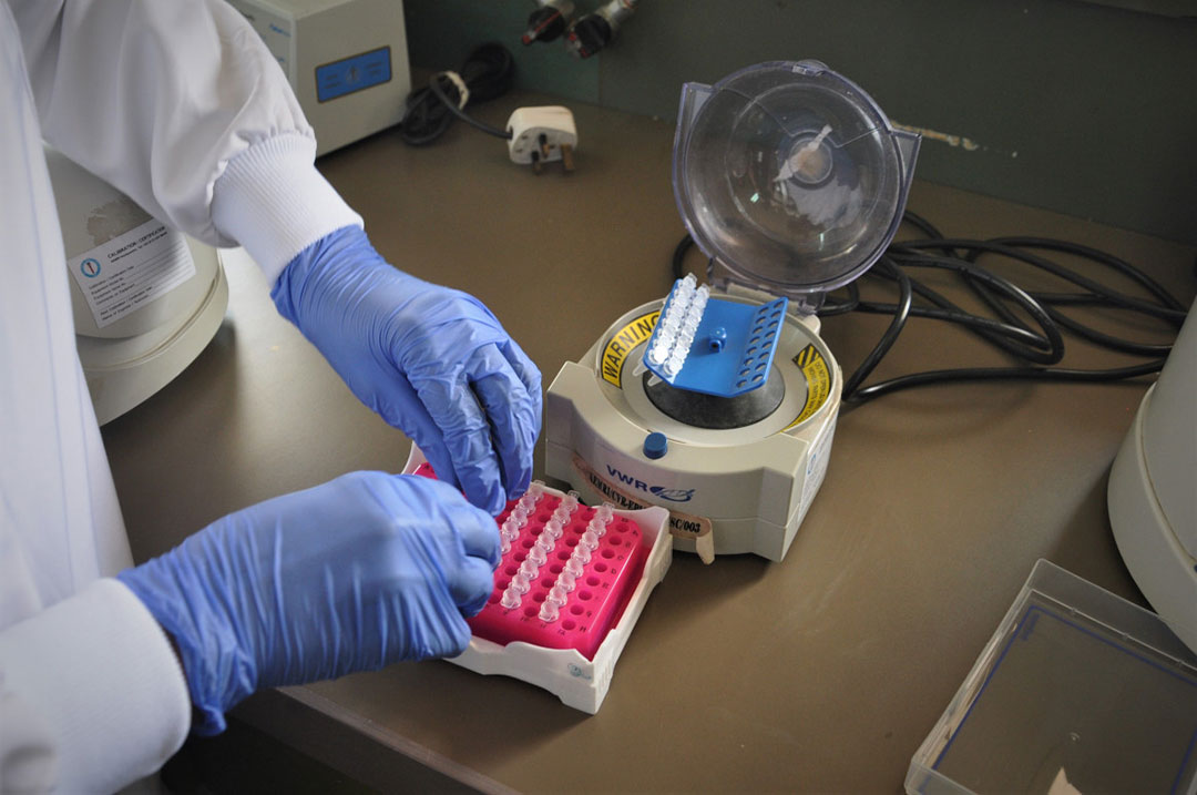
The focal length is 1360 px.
Query: Calculate the distance from the pink tube rack at <585, 590> to the white knit cuff at <278, 201>. Answer in mm.
Result: 250
Query: How far is the blue nitrile glove at <323, 587> from where the picture was taken? Answer in mm.
Result: 544
Query: Estimate depth: the white laboratory instrument at <765, 248>. Answer in mm.
Result: 703
Query: Estimate the distance between the camera and the clear centrifuge lid. Answer in mm.
Result: 682
Query: How far is the white knit cuff at <278, 201> from me, looking through this camera? Answer in mm.
Result: 674
Query: What distance is the pink tube rack from the camera at? Answer in mm.
Result: 599
Query: For this image, determine the depth of the surface at <952, 376>. Answer in mm.
Result: 748
